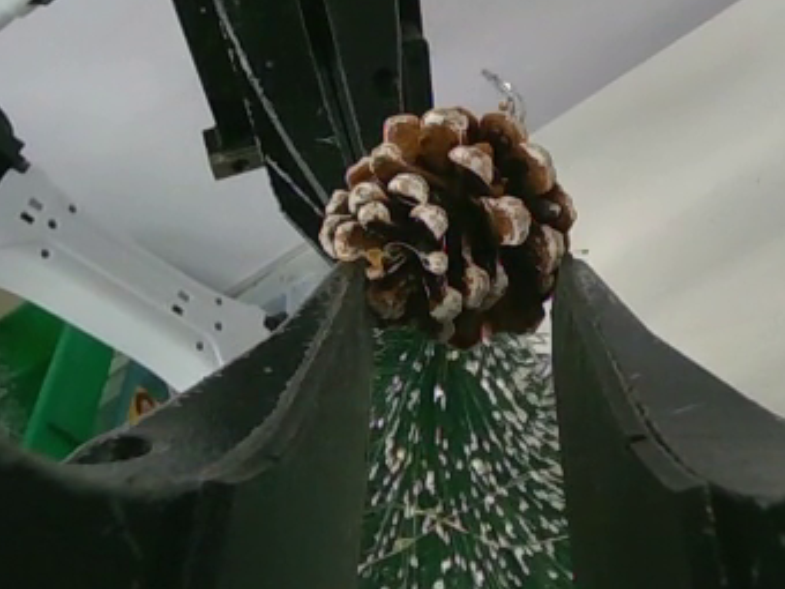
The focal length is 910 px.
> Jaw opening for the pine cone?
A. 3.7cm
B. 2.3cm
A. 3.7cm
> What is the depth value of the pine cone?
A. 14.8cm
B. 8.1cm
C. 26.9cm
A. 14.8cm
